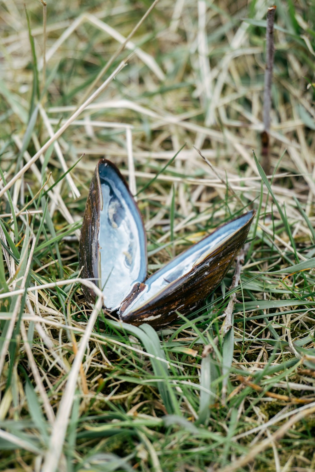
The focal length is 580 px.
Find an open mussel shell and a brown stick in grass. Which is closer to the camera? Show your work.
Open mussel shell: pixel (129, 256), depth ≈ 27.2 cm
Brown stick in grass: pixel (267, 89), depth ≈ 31.3 cm
Compare the depths: 27.2 < 31.3
Closer: open mussel shell
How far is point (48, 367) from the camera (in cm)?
24.0
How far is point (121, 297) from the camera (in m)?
0.254
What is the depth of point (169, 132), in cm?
37.3
